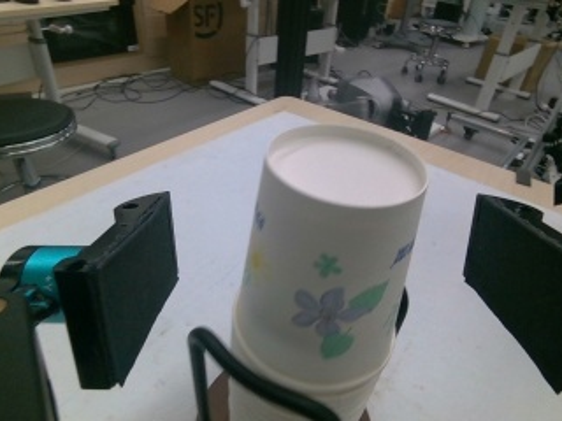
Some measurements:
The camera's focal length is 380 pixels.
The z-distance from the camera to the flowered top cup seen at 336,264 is 0.12 m.
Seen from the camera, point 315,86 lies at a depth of 2.40 m.
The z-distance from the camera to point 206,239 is 0.38 m.
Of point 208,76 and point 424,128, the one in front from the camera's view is point 424,128.
